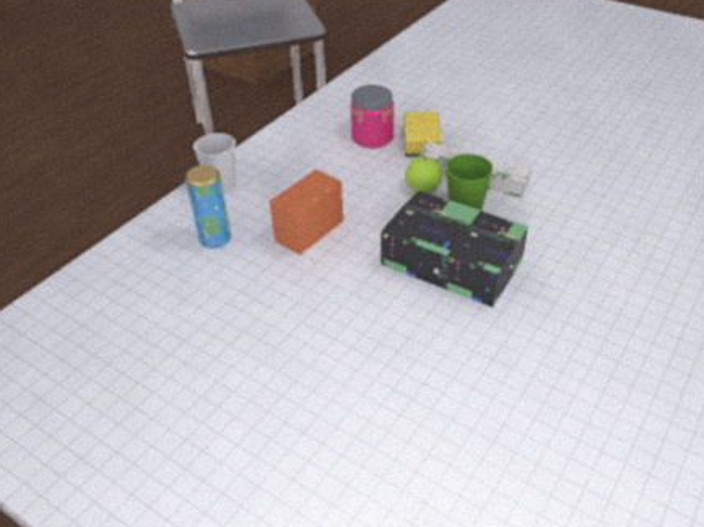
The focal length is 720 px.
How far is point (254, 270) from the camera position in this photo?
3.725ft

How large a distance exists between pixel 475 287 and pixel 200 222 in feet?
1.445

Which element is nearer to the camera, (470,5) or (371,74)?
(371,74)

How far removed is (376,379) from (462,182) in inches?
14.58

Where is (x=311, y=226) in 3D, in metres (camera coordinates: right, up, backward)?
(-0.065, 0.059, -1.148)

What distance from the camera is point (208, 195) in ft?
3.615

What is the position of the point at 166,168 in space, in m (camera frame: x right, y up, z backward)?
(-0.635, 0.327, -2.475)

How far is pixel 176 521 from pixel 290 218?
18.59 inches

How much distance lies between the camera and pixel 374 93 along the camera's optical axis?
4.400ft

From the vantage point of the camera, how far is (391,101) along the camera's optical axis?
1333 millimetres

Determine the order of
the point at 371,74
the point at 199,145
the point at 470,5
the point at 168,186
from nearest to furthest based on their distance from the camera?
the point at 199,145
the point at 371,74
the point at 470,5
the point at 168,186

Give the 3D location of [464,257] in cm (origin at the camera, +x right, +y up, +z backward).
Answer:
(16.3, 0.9, -103.6)

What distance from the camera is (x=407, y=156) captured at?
1.356 m

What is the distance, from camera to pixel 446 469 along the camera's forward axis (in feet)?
2.840

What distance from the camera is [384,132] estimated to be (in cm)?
135.6

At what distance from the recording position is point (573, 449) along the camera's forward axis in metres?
0.878

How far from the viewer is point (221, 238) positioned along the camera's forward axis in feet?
3.819

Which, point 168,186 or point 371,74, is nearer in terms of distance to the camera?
point 371,74

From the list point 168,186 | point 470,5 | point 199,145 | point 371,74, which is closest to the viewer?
point 199,145

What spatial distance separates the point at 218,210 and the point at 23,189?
5.118 feet

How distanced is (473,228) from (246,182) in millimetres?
450

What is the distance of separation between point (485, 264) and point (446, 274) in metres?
0.068
